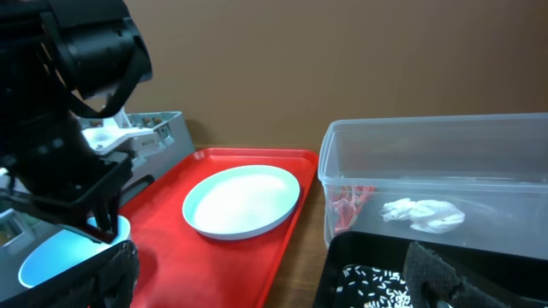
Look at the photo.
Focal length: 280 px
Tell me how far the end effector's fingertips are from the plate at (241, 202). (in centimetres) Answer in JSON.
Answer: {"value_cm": 36.4}
